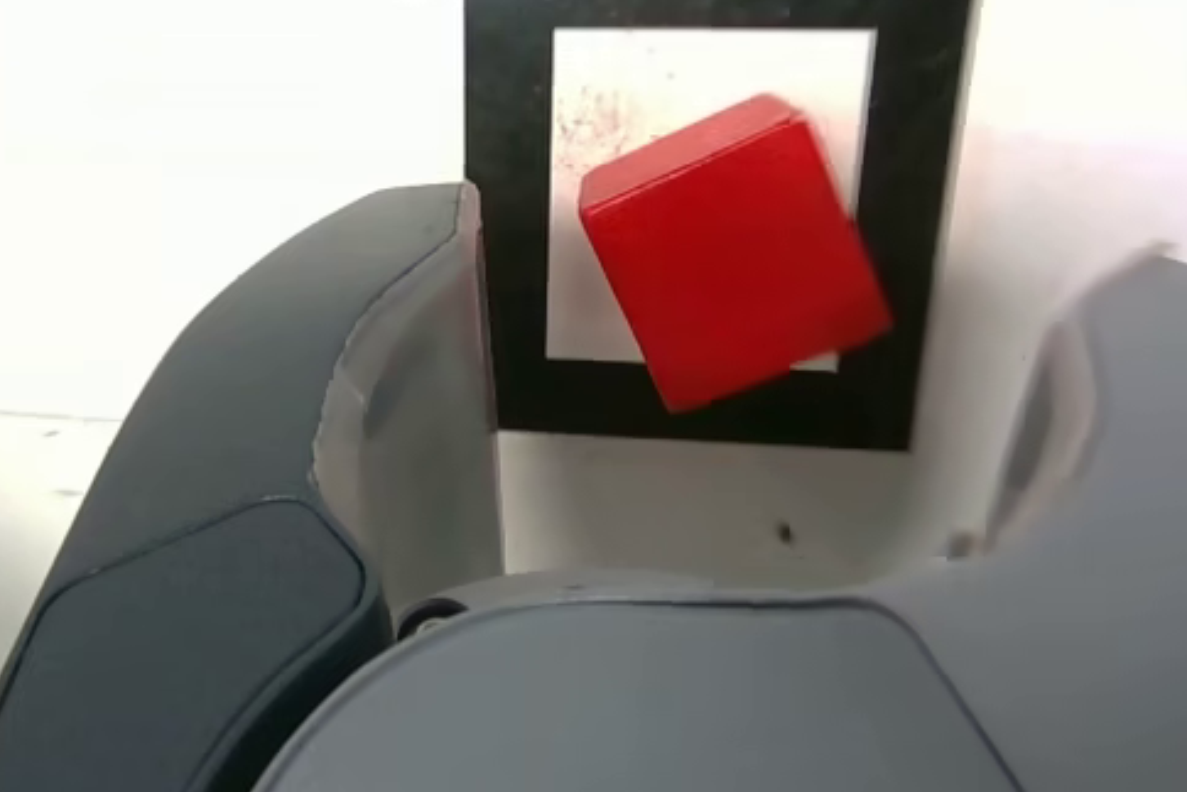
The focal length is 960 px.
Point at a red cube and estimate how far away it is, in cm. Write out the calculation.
Position in the image: (717, 226)
Opposite edges: (618, 301), (841, 206)
Apparent size = √((841 - 618)² + (301 - 206)²) = 242 px
Physical size ≈ 4.0 cm
Depth = focal length × physical size / apparent size = 960 × 4.0 / 242 = 15.9 cm
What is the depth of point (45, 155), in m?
0.213
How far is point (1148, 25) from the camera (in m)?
0.175
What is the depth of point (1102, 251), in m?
0.187
